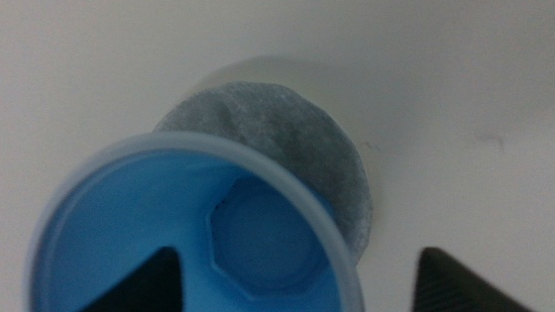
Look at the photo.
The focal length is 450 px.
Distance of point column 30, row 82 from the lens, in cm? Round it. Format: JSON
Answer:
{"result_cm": 19}
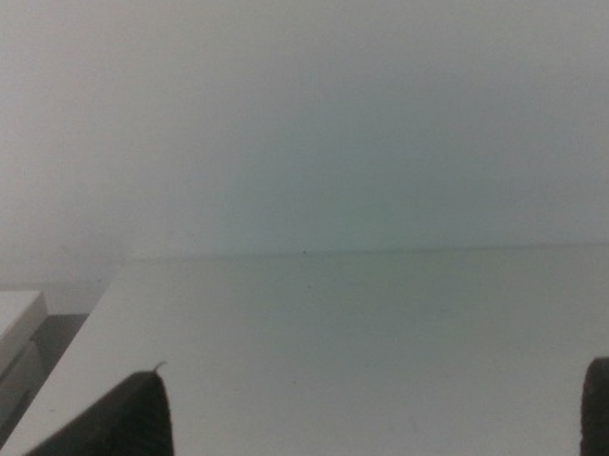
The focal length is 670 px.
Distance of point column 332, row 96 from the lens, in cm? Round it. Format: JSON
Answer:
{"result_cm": 60}
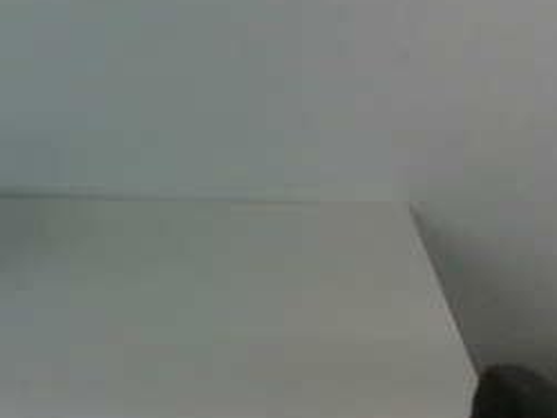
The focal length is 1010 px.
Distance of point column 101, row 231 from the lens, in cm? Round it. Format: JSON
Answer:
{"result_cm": 66}
